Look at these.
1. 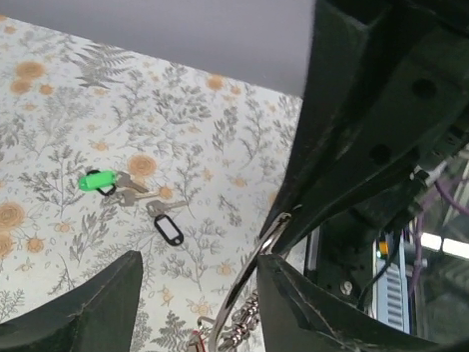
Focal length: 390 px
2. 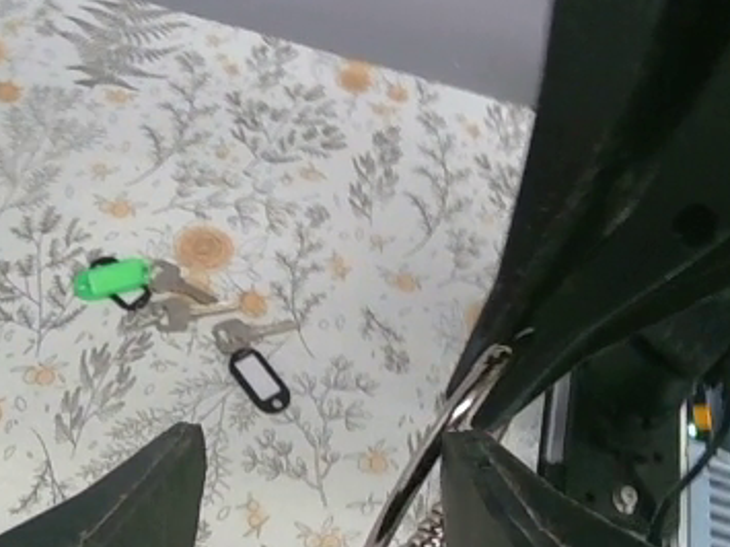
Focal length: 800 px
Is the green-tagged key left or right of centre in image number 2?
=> left
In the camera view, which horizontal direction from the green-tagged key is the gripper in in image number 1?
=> right
